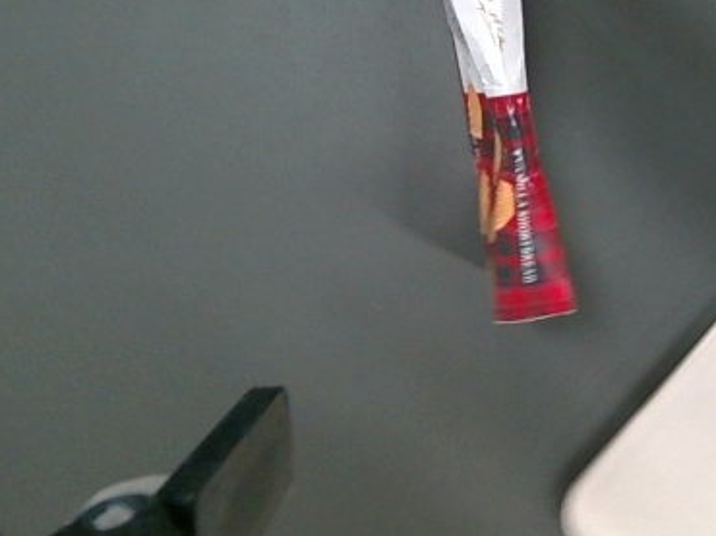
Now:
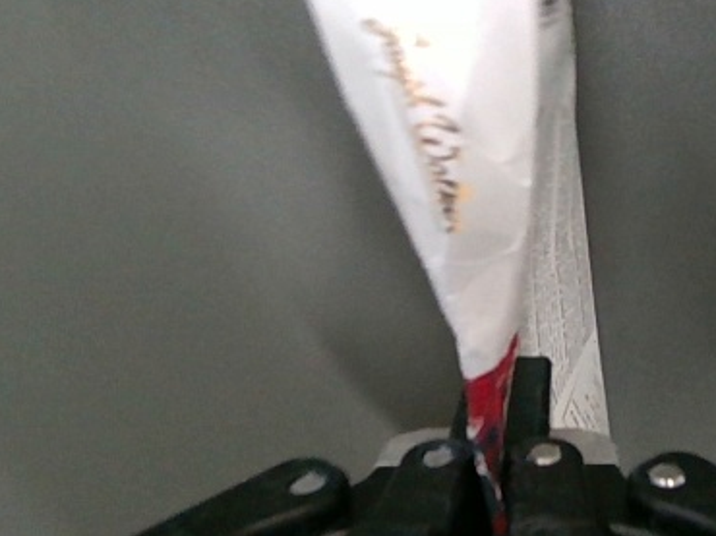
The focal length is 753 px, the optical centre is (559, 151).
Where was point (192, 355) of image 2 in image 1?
[327, 244]
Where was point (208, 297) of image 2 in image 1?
[327, 212]
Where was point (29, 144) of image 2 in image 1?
[224, 167]
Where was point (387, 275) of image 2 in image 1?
[407, 170]
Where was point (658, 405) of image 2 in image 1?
[551, 188]
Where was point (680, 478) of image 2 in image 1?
on the gripper
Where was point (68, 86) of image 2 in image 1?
[235, 133]
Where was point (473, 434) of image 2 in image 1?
on the gripper
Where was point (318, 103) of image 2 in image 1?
[351, 101]
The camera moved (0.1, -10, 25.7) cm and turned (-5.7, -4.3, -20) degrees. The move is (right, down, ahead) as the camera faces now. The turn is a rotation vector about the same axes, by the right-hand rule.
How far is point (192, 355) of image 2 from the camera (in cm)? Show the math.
Match in image 1: (327, 244)
Lens distortion: small
Without the rotation = (327, 244) rotated by (5.7, 4.3, 20) degrees = (382, 96)
Disparity in y = 96 - 355 = -259 px
Pixels from centre = 96 - 151 = -55 px
Depth = (focal length * move down - pixels from centre * move ahead) / disparity = (753 * (-10) - (-55) * 25.7) / (-259) = (-7530 - (-1413.5)) / (-259) = -6116.5 / (-259) = 23.6 cm
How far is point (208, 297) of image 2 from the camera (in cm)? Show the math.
Match in image 1: (327, 212)
Lens distortion: small
Without the rotation = (327, 212) rotated by (5.7, 4.3, 20) degrees = (392, 66)
Disparity in y = 66 - 297 = -231 px
Pixels from centre = 66 - 151 = -85 px
Depth = (focal length * move down - pixels from centre * move ahead) / disparity = (753 * (-10) - (-85) * 25.7) / (-231) = (-7530 - (-2184.5)) / (-231) = -5345.5 / (-231) = 23.1 cm
